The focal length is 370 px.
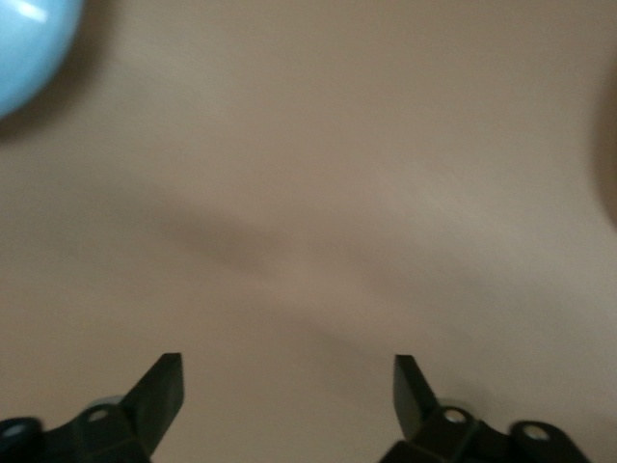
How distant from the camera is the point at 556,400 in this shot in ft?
0.983

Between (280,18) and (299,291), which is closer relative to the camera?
(280,18)

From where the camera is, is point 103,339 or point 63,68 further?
point 103,339

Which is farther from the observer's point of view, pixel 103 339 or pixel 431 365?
pixel 431 365

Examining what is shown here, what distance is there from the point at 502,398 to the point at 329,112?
259 mm

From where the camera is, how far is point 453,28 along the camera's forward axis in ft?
0.773

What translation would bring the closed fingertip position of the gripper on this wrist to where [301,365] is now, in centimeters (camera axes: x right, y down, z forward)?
(0.3, 3.4, 11.2)

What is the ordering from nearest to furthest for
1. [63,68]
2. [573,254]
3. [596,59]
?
[63,68], [596,59], [573,254]

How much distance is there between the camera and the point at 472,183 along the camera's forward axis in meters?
0.257

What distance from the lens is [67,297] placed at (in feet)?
0.829

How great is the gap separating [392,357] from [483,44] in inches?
8.83

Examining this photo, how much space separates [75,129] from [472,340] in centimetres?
31.2

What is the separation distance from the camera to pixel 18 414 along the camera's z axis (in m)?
0.267

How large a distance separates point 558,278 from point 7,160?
387mm

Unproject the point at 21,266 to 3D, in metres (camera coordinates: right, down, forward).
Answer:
(-0.193, 0.021, 0.246)

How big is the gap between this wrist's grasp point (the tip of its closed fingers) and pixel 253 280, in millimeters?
105

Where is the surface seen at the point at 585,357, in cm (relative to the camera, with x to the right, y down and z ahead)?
(21.7, 9.6, 29.3)

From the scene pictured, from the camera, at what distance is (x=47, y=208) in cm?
24.0

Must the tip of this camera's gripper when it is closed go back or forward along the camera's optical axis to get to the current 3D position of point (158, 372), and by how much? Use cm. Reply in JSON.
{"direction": "back", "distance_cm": 3.3}

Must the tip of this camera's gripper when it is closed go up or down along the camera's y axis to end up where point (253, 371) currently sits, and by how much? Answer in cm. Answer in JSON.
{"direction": "down", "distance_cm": 3.8}

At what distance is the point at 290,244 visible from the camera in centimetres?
25.7

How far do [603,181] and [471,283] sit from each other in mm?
117

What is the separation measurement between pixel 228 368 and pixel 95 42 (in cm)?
22.9

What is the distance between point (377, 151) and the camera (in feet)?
0.814

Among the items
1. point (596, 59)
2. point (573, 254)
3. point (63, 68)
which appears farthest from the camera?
point (573, 254)

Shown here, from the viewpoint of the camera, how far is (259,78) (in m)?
0.234

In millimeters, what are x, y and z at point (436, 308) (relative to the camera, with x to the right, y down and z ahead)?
(92, 53, 275)
